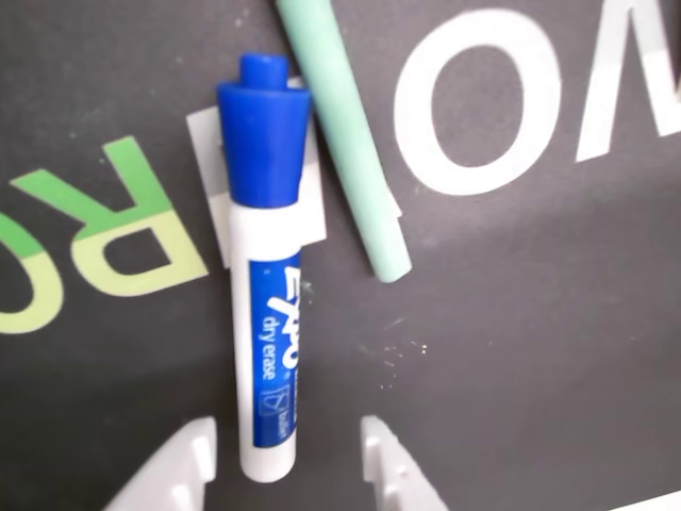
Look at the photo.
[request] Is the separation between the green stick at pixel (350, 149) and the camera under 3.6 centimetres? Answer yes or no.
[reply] No
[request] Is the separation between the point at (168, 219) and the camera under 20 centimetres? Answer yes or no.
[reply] Yes
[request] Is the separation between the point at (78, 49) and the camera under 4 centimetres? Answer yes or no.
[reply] No
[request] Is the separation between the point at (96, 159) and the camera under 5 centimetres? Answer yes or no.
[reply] No
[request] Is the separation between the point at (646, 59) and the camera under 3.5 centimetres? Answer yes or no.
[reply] No
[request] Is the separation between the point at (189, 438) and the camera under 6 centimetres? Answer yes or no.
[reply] No
